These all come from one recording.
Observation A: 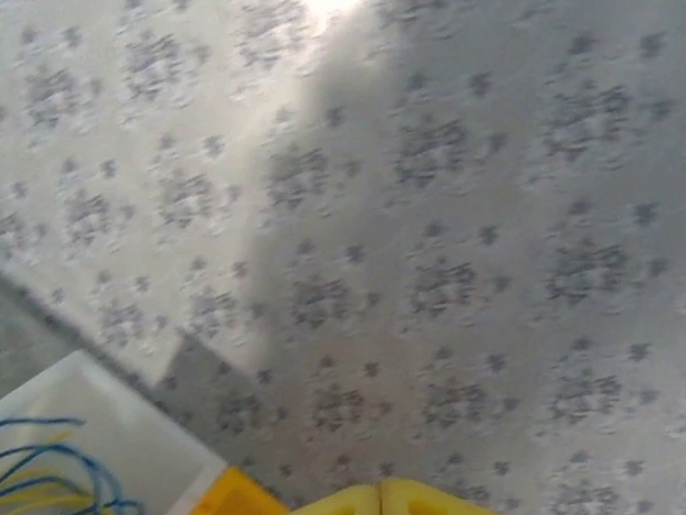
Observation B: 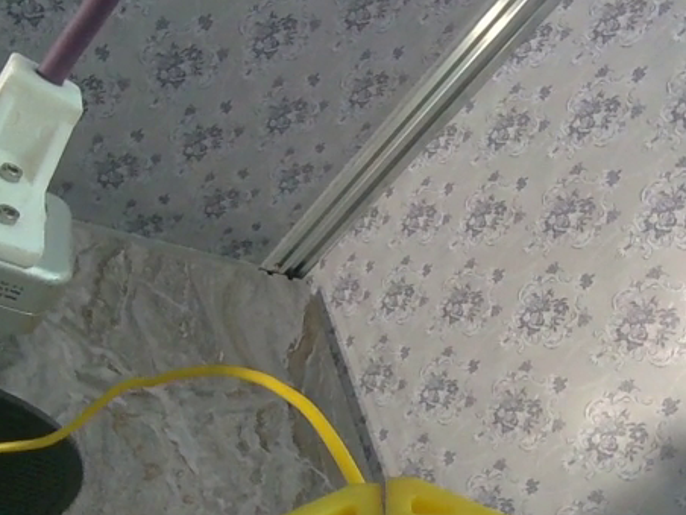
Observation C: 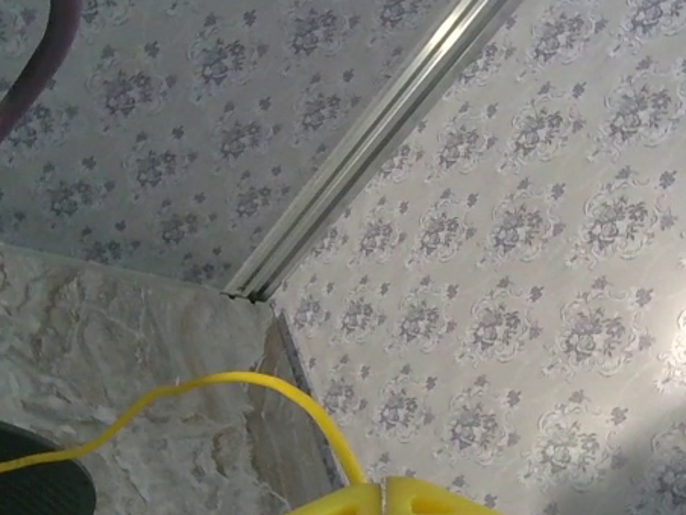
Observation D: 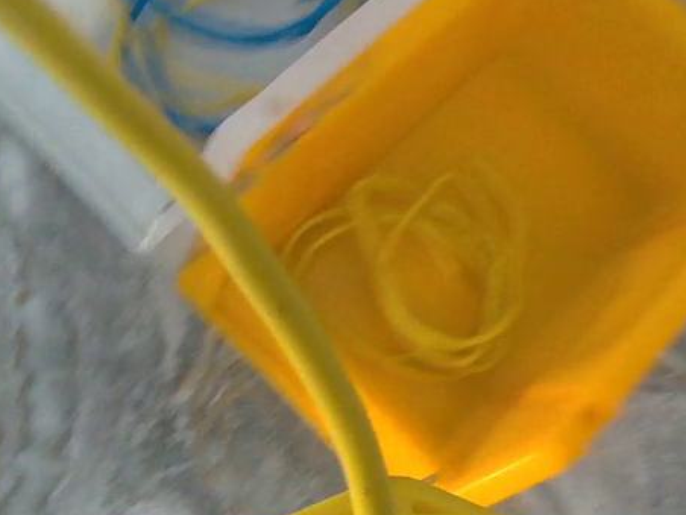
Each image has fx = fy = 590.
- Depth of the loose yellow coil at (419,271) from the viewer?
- Roughly 8.9 inches
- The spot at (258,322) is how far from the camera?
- Roughly 7.6 inches
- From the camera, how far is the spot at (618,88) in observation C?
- Roughly 18.3 inches
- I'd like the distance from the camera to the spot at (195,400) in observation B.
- Roughly 19.9 inches
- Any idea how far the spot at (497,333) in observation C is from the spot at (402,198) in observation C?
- Roughly 7.4 inches
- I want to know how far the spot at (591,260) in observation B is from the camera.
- Roughly 18.7 inches
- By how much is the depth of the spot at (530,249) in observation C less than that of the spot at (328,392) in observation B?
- 4.8 inches
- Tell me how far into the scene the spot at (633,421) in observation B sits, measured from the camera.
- Roughly 16.5 inches
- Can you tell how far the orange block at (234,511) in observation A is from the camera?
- Roughly 14.4 inches
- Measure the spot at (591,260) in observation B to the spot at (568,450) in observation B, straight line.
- Roughly 6.1 inches
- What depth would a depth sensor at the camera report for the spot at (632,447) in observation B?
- Roughly 16.4 inches
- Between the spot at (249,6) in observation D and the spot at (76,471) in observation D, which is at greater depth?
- The spot at (249,6) in observation D
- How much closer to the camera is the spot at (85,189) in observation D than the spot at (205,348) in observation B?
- 13.4 inches
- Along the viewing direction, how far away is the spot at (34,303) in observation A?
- Roughly 19.4 inches
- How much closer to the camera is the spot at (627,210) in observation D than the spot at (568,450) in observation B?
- 8.1 inches
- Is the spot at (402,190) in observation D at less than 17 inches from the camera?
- Yes
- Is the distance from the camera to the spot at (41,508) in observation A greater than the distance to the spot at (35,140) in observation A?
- No
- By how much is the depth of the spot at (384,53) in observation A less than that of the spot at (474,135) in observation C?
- 9.0 inches
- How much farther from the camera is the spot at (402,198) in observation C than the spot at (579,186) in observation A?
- 11.5 inches
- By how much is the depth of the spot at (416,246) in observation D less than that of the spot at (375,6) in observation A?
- 4.0 inches
